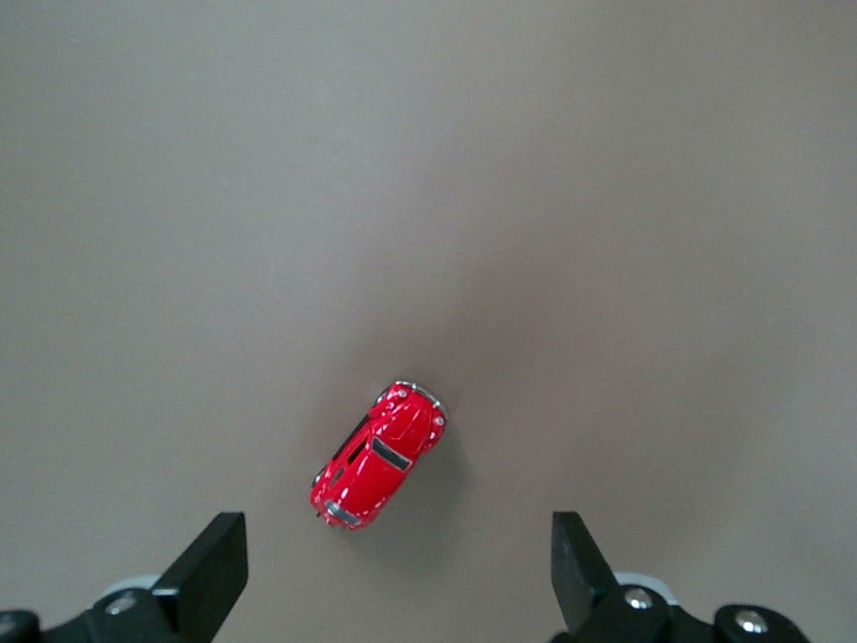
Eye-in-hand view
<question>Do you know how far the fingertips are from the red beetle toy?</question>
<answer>Approximately 15.9 cm.</answer>
